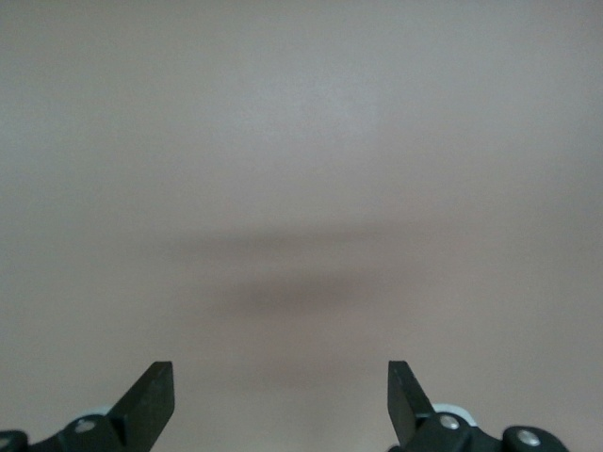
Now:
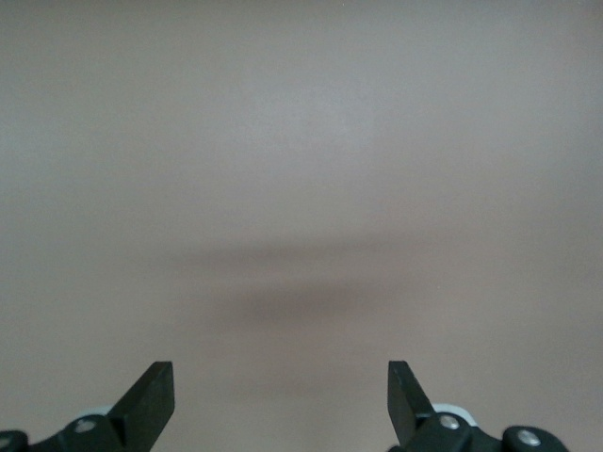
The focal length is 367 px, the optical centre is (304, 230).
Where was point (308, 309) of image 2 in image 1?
[308, 300]
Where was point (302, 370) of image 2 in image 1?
[302, 362]
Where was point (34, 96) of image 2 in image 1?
[22, 78]
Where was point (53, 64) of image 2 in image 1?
[41, 44]
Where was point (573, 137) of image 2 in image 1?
[583, 124]
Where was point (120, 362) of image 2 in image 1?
[116, 353]
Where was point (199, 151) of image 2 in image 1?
[195, 136]
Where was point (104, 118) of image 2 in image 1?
[96, 101]
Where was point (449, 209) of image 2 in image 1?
[454, 198]
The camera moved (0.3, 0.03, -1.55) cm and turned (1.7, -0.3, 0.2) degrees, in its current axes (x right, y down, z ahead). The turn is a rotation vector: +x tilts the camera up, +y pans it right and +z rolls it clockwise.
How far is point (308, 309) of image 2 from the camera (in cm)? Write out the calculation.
Match in image 1: (308, 300)
Lens distortion: small
With the camera's turn undone = (308, 300) rotated by (-1.7, 0.3, -0.2) degrees = (310, 311)
Disparity in x = 310 - 308 = 2 px, too small to triangulate
Depth ≈ 58.4 cm
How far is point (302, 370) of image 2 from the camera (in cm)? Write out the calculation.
Match in image 1: (302, 362)
Lens distortion: small
With the camera's turn undone = (302, 362) rotated by (-1.7, 0.3, -0.2) degrees = (304, 374)
Disparity in y = 374 - 370 = 4 px, too small to triangulate
Depth ≈ 59.9 cm
